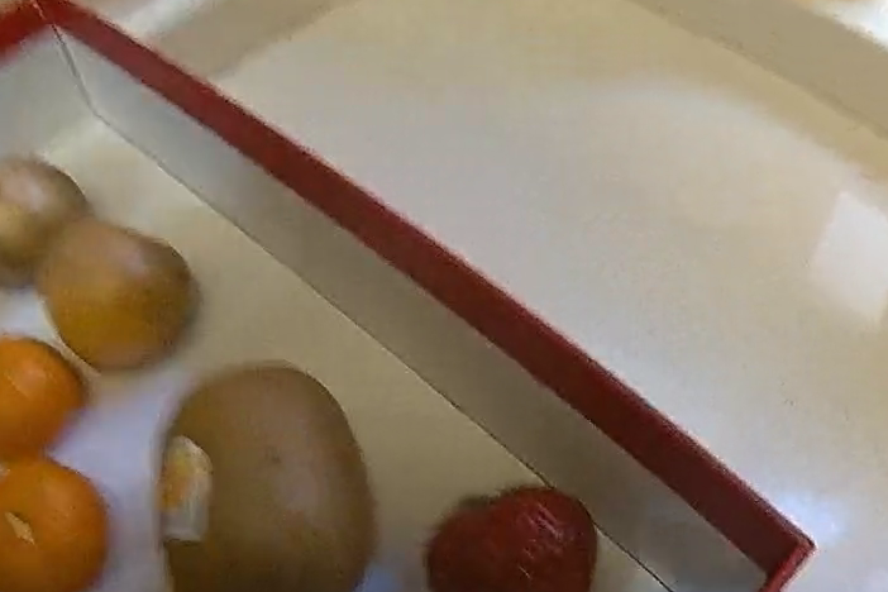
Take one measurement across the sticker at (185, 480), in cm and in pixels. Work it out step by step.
Physical size ≈ 2.3 cm
Opposite edges: (179, 540), (190, 440)
Size in the image = √((190 - 179)² + (540 - 440)²) = 101 px
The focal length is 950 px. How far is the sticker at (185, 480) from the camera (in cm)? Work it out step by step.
Distance from the camera = focal length · physical size / size in the image = 950 · 2.3 / 101 = 21.6 cm
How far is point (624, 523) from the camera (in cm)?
23.0
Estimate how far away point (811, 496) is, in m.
0.27
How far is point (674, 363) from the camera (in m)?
0.30
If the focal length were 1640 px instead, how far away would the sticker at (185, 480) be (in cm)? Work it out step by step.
Distance from the camera = focal length · physical size / size in the image = 1640 · 2.3 / 101 = 37.3 cm
